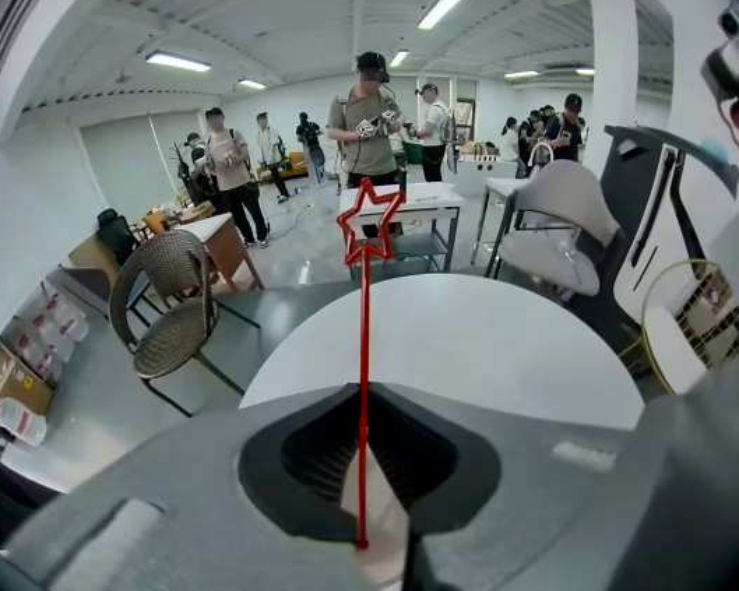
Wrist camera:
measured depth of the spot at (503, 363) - 23.7 cm
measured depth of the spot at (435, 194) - 113.0 cm
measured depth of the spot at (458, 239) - 223.9 cm
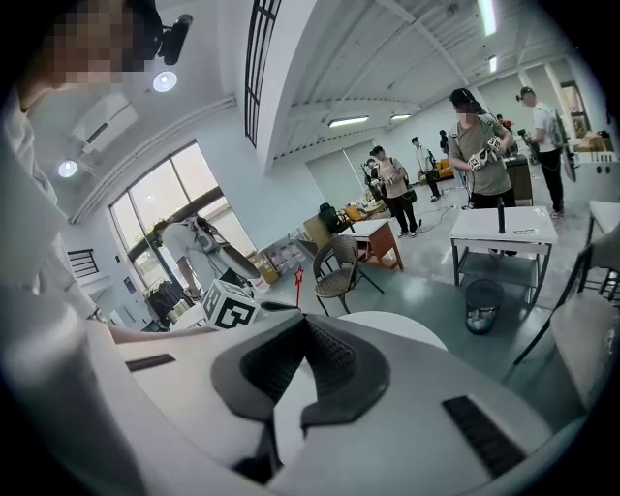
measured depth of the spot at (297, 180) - 406.2 cm
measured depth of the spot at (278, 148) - 321.0 cm
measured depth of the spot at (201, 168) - 338.7 cm
